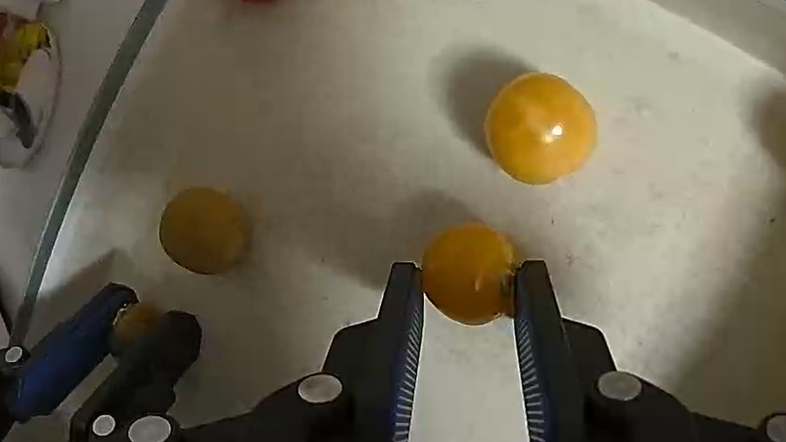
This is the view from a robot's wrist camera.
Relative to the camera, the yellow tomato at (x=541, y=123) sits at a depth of 11.4 cm.
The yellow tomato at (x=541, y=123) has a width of 2.3 cm.
